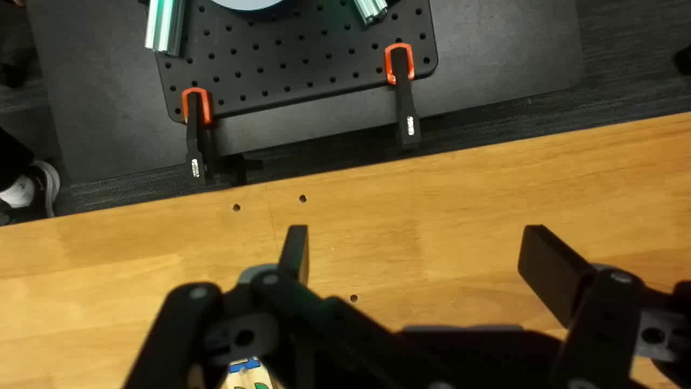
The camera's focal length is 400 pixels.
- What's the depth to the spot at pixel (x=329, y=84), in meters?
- About 0.475 meters.
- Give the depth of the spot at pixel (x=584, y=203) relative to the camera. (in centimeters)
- About 42.7 centimeters.
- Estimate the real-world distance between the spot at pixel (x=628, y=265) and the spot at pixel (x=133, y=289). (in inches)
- About 22.5 inches.
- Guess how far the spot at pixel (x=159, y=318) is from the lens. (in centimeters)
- About 9.6 centimeters.
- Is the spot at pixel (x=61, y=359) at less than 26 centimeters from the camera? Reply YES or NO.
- NO.
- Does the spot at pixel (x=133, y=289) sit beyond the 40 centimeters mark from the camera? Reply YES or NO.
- YES.
